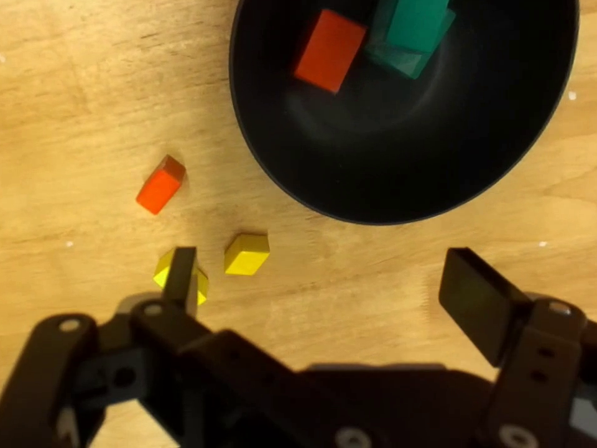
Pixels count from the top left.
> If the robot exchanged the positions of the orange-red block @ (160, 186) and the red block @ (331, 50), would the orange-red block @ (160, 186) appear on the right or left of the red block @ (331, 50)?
right
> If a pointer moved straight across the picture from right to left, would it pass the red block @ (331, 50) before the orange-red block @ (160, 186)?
yes
